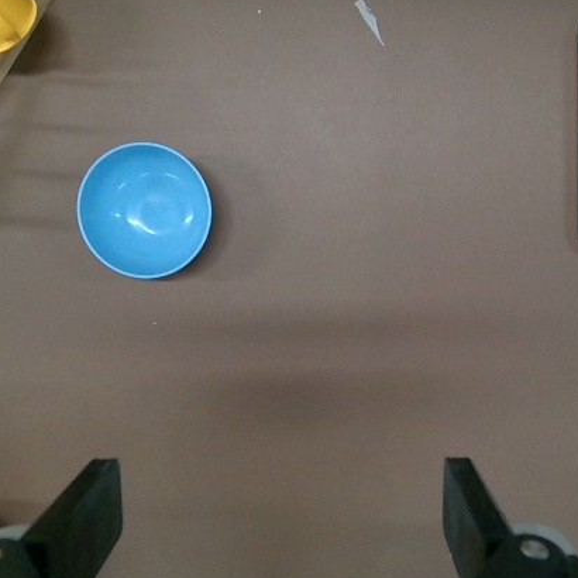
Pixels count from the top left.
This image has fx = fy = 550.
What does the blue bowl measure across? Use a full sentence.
The span of the blue bowl from edge to edge is 13.1 cm.
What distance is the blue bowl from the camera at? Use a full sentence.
The distance between the lens and the blue bowl is 57.9 cm.
